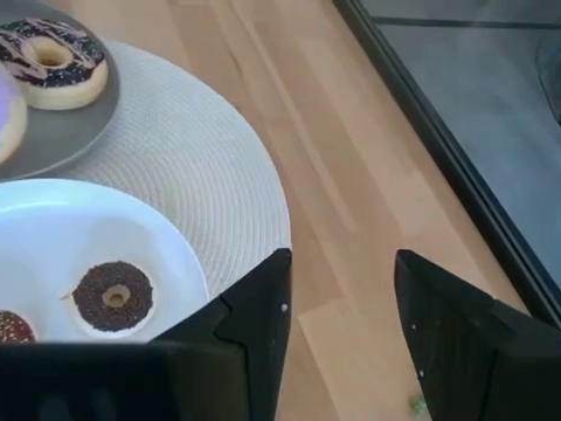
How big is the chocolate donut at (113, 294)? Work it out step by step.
Real size ~ 4.4 cm
Opposite edges: (105, 263), (121, 329)
Size in the image = sqrt((121 - 105)**2 + (329 - 263)**2) = 68 px
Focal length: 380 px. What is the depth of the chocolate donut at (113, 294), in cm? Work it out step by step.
Depth = focal length * real size / size in the image = 380 * 4.4 / 68 = 24.6 cm
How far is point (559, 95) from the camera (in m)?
2.499
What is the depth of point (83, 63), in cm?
30.0
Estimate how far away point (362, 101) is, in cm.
46.0
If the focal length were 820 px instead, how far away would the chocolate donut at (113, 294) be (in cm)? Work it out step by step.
Depth = focal length * real size / size in the image = 820 * 4.4 / 68 = 53.1 cm
